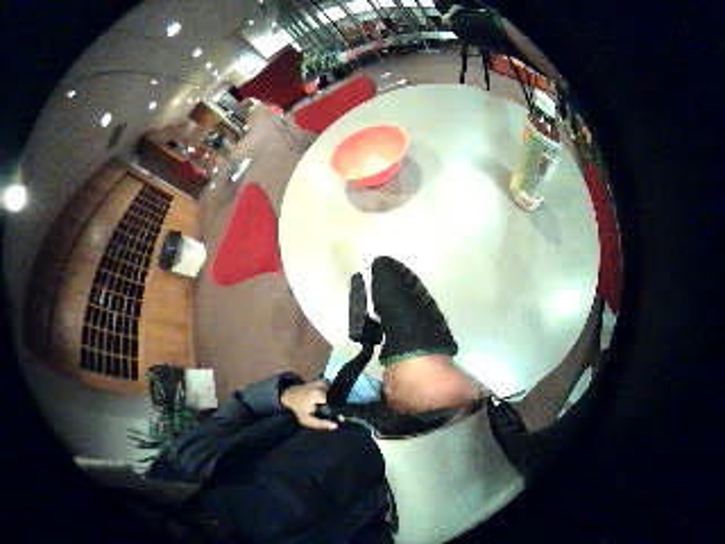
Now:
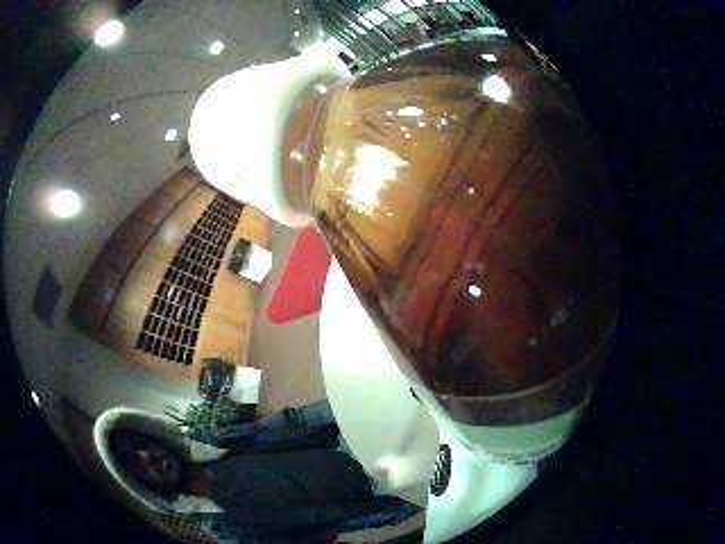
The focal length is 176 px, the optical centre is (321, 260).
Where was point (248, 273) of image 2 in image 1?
[181, 268]
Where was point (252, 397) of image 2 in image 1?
[211, 401]
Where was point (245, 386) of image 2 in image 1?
[200, 388]
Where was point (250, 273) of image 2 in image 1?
[183, 268]
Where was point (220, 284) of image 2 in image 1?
[154, 284]
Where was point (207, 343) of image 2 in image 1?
[149, 350]
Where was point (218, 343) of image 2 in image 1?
[161, 348]
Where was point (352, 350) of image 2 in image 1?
[324, 257]
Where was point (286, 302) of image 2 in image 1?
[232, 265]
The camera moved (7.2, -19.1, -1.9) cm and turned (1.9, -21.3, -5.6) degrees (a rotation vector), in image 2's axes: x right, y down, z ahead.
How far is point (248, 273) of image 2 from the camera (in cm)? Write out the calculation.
Match in image 1: (181, 268)
Lens distortion: too large to triangulate
Depth by eye ≈ 311.1 cm
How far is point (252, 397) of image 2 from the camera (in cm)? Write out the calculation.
Match in image 1: (211, 401)
Lens distortion: too large to triangulate
Depth by eye ≈ 173.2 cm
